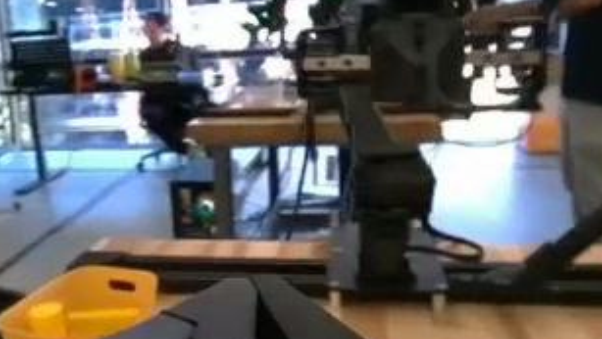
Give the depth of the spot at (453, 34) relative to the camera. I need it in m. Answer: 0.49m
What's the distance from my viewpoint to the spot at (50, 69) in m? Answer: 4.32m
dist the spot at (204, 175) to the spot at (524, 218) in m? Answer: 1.70m
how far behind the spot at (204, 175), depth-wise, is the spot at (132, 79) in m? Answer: 1.39m
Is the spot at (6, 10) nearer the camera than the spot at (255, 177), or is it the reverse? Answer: the spot at (255, 177)
